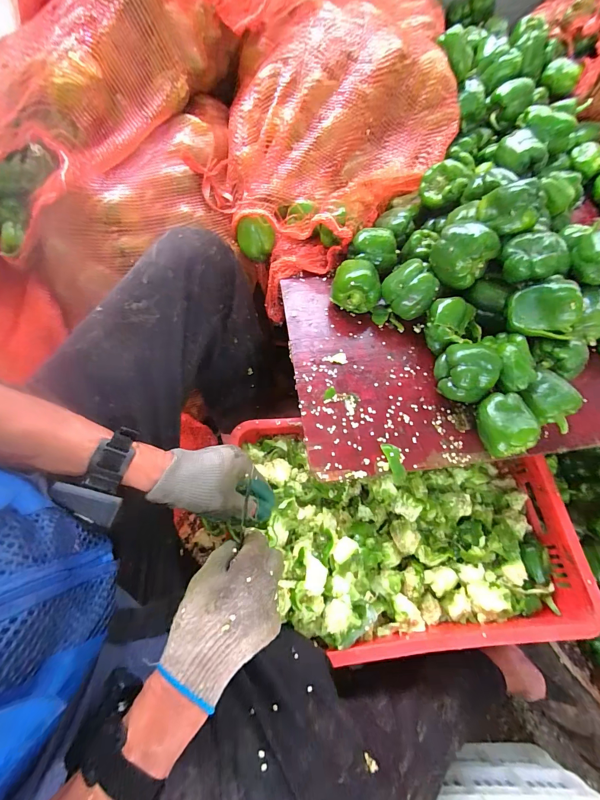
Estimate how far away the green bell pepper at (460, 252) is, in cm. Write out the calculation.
Opposite edges: (484, 224), (440, 283)
Actual span: about 11.1 cm
Span in pixels = sqrt((484 - 440)^2 + (283 - 224)^2) = 74 px
Focal length: about 340 px
Distance from the camera = focal length * actual span / span in pixels = 340 * 11.1 / 74 = 51.0 cm
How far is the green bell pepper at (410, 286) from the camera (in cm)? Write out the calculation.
Opposite edges: (388, 307), (433, 273)
Actual span: about 8.9 cm
Span in pixels = sqrt((433 - 388)^2 + (307 - 273)^2) = 56 px
Distance from the camera = focal length * actual span / span in pixels = 340 * 8.9 / 56 = 54.0 cm
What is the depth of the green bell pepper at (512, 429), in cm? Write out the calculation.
Opposite edges: (476, 426), (540, 426)
Actual span: about 9.1 cm
Span in pixels = 540 - 476 = 64 px
Distance from the camera = focal length * actual span / span in pixels = 340 * 9.1 / 64 = 48.3 cm
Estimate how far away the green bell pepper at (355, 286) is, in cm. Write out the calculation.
Opposite edges: (355, 258), (355, 314)
Actual span: about 9.3 cm
Span in pixels = 314 - 258 = 56 px
Distance from the camera = focal length * actual span / span in pixels = 340 * 9.3 / 56 = 56.5 cm
